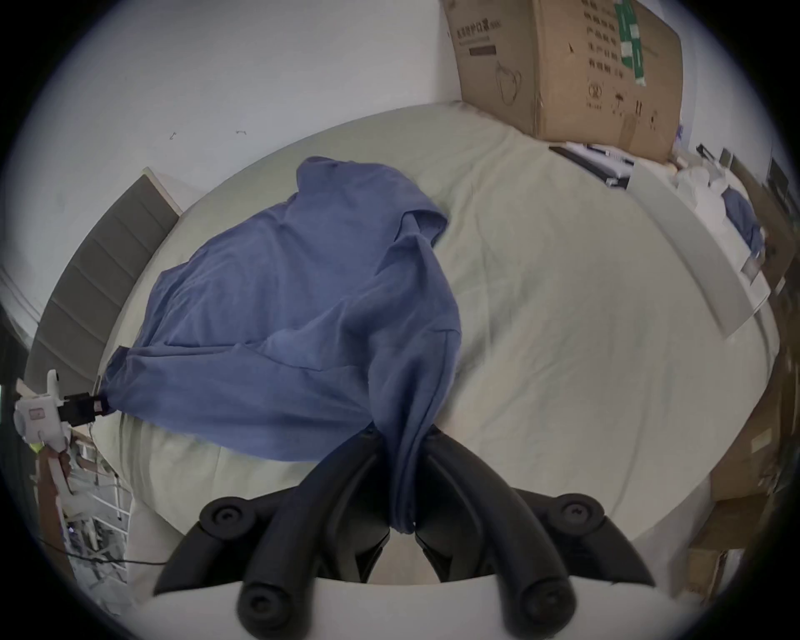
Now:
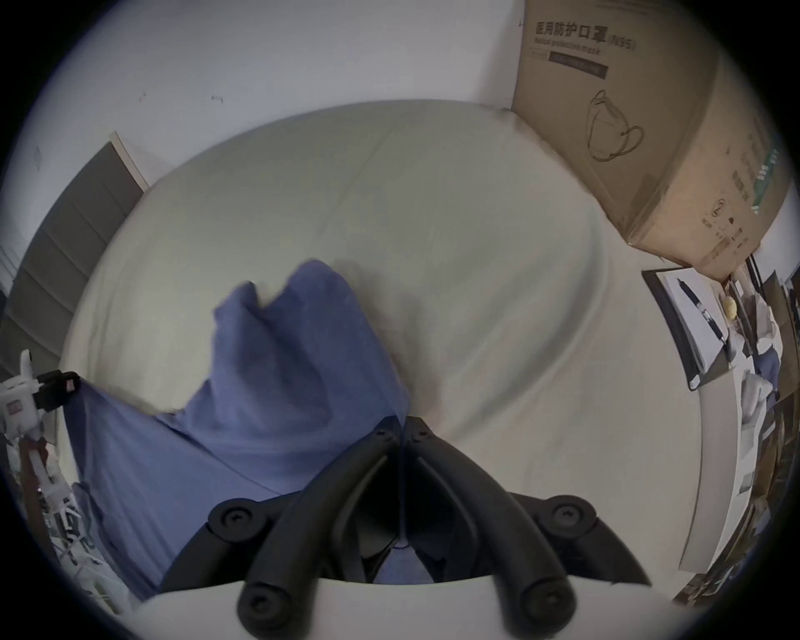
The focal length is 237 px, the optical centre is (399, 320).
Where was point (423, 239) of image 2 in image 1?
[401, 156]
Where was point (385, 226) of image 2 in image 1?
[381, 157]
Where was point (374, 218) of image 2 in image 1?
[376, 156]
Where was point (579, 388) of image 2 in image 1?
[492, 178]
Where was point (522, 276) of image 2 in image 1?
[452, 155]
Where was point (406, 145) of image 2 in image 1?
[388, 131]
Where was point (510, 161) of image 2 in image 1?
[452, 124]
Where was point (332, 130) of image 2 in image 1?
[339, 136]
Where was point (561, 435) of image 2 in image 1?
[486, 191]
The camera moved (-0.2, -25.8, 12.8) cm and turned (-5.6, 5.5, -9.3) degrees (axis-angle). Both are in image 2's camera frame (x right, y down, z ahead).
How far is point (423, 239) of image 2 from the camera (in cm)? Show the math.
In image 1: (401, 156)
Lens distortion: too large to triangulate
Depth ~ 21.0 cm
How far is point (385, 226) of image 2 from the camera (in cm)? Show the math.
In image 1: (381, 157)
Lens distortion: too large to triangulate
Depth ~ 22.0 cm
